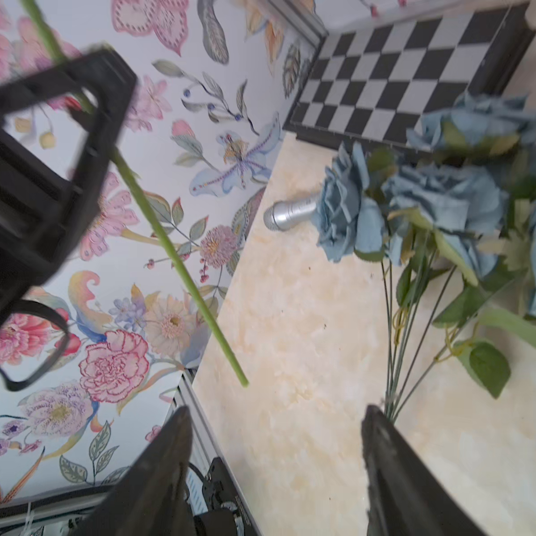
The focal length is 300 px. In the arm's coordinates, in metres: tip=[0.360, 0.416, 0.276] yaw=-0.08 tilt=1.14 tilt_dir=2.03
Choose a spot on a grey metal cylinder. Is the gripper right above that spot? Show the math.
Grey metal cylinder: at (288, 214)
Where the gripper would land: (507, 414)
Error right in the image ~ -0.212 m
Error up in the image ~ 0.262 m
Image right, in the arm's axes = (cos(yaw), sin(yaw)) = (cos(-0.08), sin(-0.08)) = (0.997, -0.080)
Image up, in the arm's axes = (-sin(yaw), cos(yaw)) = (0.080, 0.997)
Move = error right * image right + error up * image up = -0.212 * (0.997, -0.080) + 0.262 * (0.080, 0.997) = (-0.190, 0.278) m
Target = tip + move = (0.360, 0.416) + (-0.190, 0.278) = (0.170, 0.694) m
Length of the move = sqrt((-0.190)**2 + 0.278**2) = 0.337 m
Lined up (within 0.02 m)? 0.337 >= 0.02, so no
